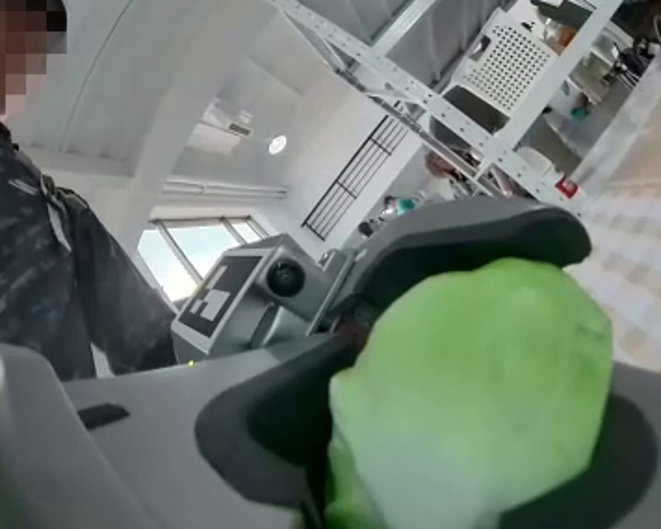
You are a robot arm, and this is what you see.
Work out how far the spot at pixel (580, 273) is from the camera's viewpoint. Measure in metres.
0.350
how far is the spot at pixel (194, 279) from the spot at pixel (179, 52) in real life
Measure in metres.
3.922
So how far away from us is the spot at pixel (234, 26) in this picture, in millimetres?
1404
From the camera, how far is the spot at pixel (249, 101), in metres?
5.470
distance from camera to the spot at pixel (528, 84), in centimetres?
49.2
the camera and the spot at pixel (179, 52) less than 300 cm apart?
yes
